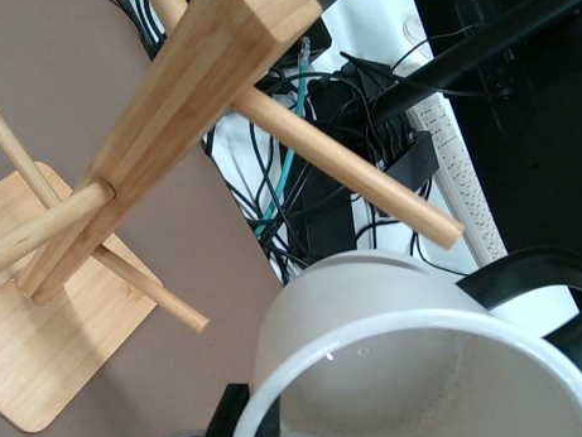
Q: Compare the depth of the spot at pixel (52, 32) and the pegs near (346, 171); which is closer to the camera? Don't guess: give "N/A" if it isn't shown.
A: the pegs near (346, 171)
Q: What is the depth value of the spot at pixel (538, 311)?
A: 0.975 m
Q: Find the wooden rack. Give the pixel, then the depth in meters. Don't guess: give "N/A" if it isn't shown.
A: (130, 153), 0.185 m
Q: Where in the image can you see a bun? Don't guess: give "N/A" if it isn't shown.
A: N/A
